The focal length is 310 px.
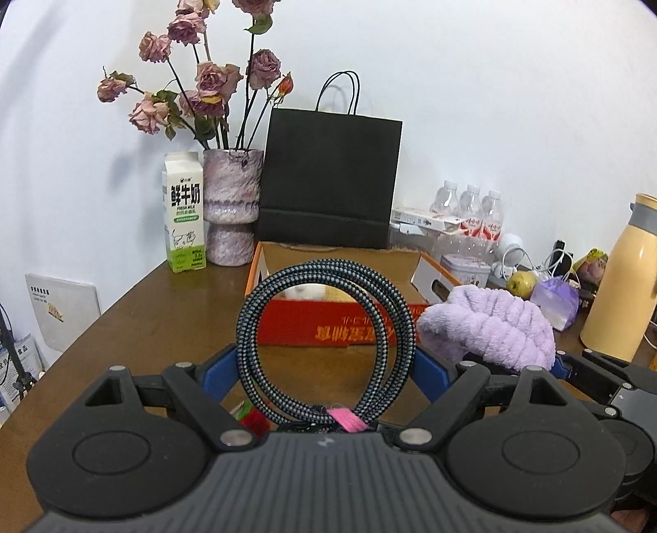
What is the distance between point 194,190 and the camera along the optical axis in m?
0.53

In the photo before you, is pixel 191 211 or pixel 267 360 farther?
pixel 191 211

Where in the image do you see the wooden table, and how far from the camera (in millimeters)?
(156, 312), 425 millimeters

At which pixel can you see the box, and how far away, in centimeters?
(312, 324), 37.7 centimeters

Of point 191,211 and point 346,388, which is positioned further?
point 191,211

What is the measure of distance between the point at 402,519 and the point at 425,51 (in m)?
0.79

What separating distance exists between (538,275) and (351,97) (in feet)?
2.06

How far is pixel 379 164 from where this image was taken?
1.792 feet

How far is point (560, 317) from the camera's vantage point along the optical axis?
0.48 m

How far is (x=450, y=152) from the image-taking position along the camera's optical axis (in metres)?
0.64

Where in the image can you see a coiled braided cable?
(404, 321)

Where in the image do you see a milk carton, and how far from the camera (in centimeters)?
[184,213], 53.5 centimeters

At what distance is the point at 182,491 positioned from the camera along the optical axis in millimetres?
40

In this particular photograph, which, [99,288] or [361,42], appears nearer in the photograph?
[361,42]

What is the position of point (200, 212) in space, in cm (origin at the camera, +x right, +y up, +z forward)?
(-24.7, 11.8, 55.5)

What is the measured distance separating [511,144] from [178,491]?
2.788 feet

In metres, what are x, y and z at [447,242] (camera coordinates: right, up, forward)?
(0.280, 0.072, 0.670)

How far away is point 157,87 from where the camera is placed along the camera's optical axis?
56.8cm

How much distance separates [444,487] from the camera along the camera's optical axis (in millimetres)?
43

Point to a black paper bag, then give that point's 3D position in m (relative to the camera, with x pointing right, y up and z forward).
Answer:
(329, 181), at (0.005, 0.175, 0.565)

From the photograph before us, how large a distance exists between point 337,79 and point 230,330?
22.20 inches

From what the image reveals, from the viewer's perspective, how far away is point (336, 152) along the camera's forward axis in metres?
0.55

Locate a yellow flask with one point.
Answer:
(620, 283)
